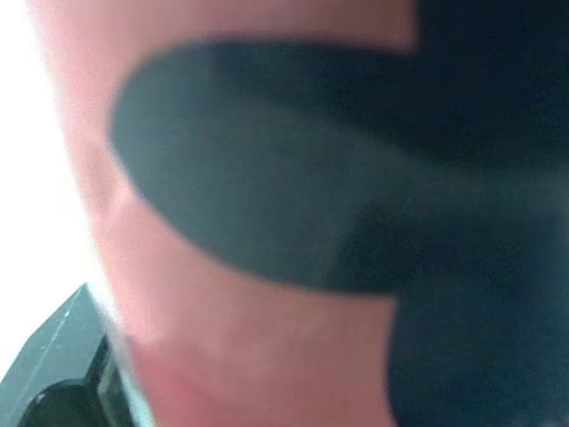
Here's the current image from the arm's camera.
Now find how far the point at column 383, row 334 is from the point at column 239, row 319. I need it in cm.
approx. 2.1 cm
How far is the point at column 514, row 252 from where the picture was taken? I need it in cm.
approx. 5.9 cm
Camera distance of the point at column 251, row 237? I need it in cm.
approx. 6.6 cm
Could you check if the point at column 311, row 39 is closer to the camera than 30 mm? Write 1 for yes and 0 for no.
0
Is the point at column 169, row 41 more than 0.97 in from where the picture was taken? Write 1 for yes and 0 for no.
1
